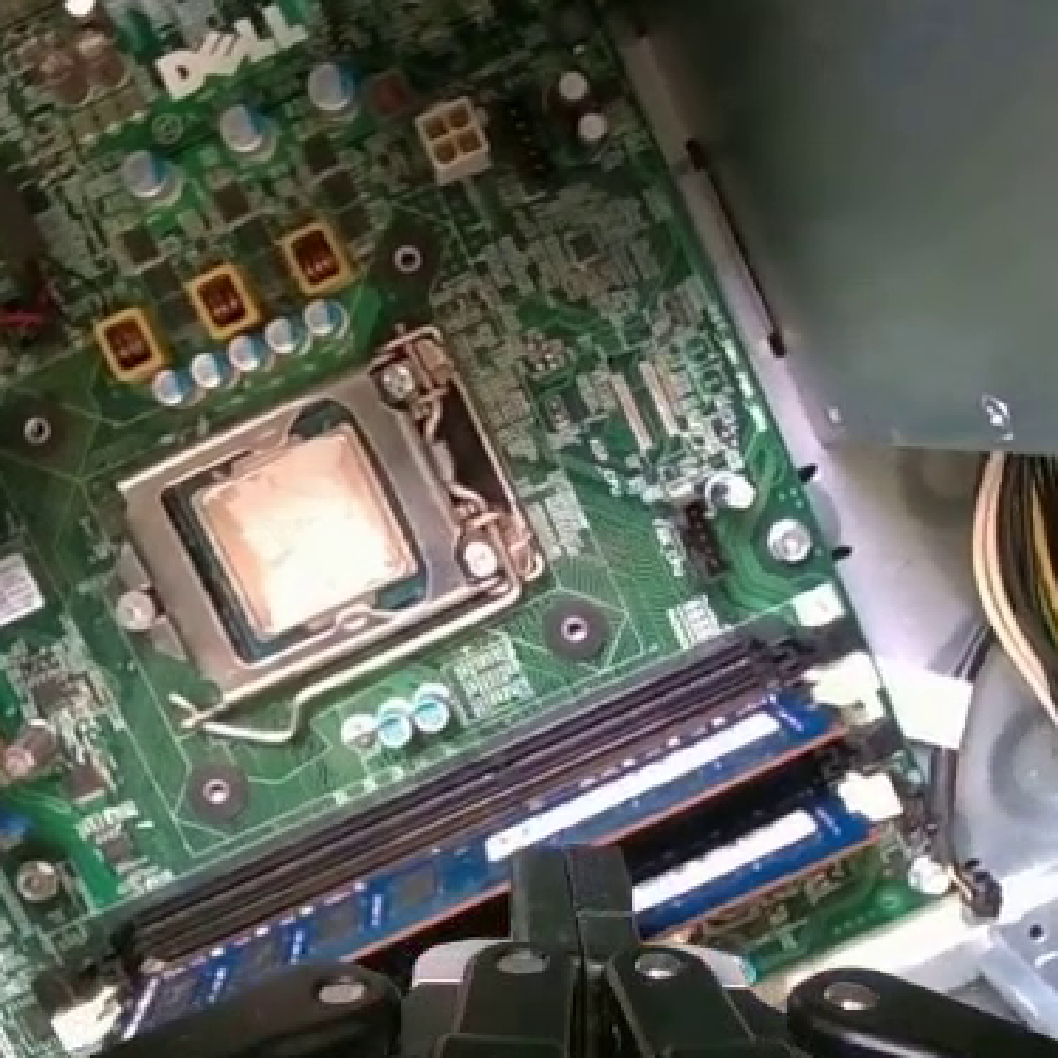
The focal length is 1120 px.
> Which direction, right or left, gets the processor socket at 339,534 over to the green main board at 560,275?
right
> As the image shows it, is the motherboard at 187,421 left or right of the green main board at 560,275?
left
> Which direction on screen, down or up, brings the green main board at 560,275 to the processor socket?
down
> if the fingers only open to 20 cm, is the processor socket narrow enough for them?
yes
